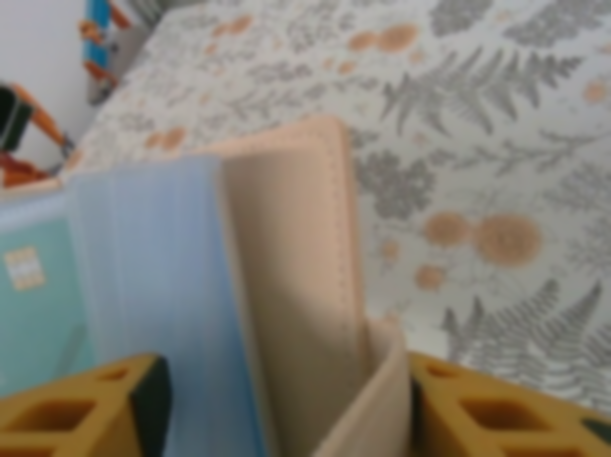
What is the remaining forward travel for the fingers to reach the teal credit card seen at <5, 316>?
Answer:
~0.9 inches.
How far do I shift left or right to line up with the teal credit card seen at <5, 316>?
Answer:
2.9 inches to the left.
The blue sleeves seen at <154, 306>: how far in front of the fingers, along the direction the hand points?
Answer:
~0.6 inches.
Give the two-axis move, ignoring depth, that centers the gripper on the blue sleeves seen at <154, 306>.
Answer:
1.2 inches to the left; 0.2 inches up.
